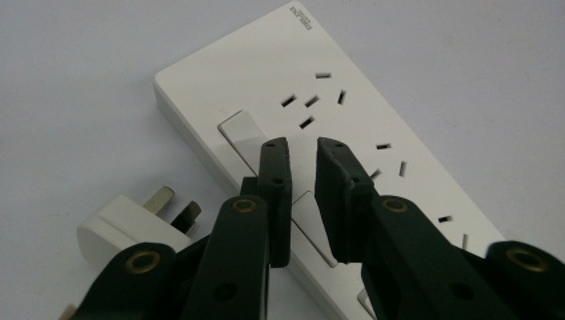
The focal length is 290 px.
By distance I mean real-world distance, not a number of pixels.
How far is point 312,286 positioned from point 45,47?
0.161 m

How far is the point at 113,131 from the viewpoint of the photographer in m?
0.131

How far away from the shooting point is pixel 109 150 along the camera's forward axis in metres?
0.129

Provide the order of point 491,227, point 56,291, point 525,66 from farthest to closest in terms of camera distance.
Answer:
point 525,66 > point 491,227 > point 56,291

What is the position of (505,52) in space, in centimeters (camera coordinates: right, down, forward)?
(16.3, -7.9, 21.0)

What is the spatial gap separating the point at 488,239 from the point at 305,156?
0.096m

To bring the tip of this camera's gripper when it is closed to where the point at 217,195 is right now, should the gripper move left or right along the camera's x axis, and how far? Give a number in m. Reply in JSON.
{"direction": "left", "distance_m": 0.040}

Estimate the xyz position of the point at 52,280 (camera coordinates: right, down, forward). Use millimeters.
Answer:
(-89, 47, 111)

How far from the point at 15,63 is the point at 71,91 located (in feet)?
0.084

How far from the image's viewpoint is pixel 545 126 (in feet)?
0.658

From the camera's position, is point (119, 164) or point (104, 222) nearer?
point (104, 222)

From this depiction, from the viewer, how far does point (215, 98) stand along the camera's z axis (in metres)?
0.122

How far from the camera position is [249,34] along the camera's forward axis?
13.4 centimetres

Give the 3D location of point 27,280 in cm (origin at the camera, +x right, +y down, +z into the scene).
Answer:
(-9.7, 4.6, 10.9)

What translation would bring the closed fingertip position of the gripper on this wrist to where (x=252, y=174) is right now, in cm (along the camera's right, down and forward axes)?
(-2.2, -0.2, 0.3)

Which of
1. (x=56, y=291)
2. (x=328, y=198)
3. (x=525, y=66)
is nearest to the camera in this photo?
(x=328, y=198)

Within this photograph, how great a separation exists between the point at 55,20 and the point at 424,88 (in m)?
0.204

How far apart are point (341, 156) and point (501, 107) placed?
0.171 m

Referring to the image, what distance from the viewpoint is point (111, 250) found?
9.0 centimetres

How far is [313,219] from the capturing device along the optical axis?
0.384 ft

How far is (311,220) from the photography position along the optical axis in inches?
4.60

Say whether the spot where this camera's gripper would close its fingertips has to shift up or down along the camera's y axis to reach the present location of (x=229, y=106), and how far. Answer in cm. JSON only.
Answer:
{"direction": "up", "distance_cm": 3.0}

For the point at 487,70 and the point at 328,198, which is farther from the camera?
the point at 487,70

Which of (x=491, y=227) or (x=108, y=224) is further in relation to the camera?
(x=491, y=227)

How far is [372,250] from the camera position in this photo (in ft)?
0.242

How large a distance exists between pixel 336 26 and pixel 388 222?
0.146 metres

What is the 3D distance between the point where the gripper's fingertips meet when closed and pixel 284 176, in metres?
0.034
